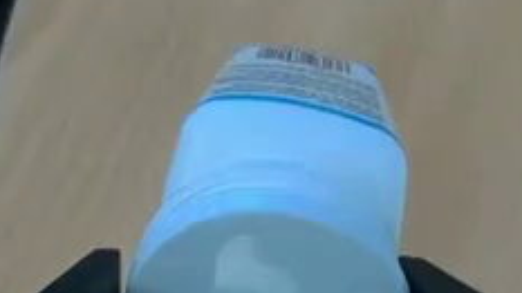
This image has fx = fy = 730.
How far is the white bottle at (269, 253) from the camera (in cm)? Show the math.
Physical span ≈ 3.3 cm
Edge pixels: (137, 253), (395, 253)
Span in the image = 395 - 137 = 258 px
Distance from the camera = focal length × physical span / span in the image = 730 × 3.3 / 258 = 9.3 cm
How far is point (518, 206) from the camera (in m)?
0.200
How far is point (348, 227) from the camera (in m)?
0.091
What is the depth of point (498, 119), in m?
0.197
